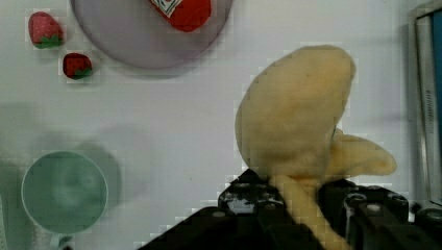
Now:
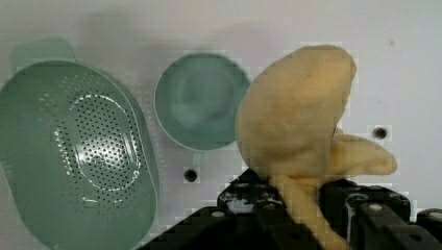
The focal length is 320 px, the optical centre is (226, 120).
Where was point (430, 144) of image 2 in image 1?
out of view
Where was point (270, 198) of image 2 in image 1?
on the gripper
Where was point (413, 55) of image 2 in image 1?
out of view
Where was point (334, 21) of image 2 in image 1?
out of view
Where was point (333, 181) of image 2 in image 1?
on the gripper
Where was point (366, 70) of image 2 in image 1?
out of view
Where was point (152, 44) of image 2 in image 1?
out of view
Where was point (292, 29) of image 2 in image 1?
out of view
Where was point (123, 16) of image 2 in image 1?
out of view
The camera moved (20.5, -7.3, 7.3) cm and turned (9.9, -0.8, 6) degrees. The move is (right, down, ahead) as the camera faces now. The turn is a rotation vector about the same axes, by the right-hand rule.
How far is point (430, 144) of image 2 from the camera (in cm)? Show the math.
In image 1: out of view, so can't triangulate
Depth by eye ~ 45.2 cm
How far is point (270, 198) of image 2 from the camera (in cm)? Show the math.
In image 1: it moves with the camera, so can't triangulate
Depth by eye ~ 12.2 cm
